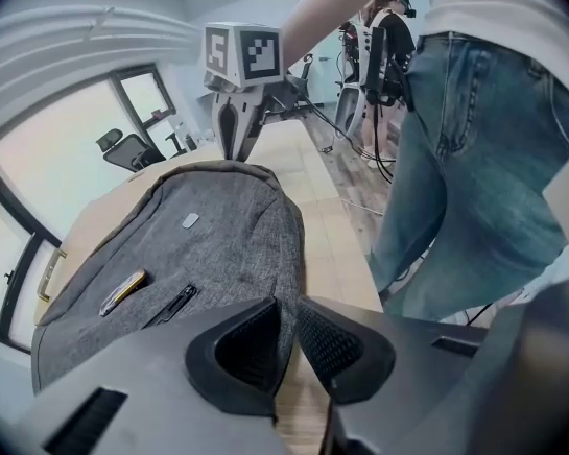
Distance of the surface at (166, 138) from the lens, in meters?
I'd say 1.278 meters.
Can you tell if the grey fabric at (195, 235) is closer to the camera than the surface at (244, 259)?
No.
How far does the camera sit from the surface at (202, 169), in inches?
8.9 inches, roughly.
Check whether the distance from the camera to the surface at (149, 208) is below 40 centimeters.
Yes.
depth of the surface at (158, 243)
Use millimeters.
173 millimeters or so.
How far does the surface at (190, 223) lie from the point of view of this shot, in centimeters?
The camera is 18.3 centimeters from the surface at (190, 223).
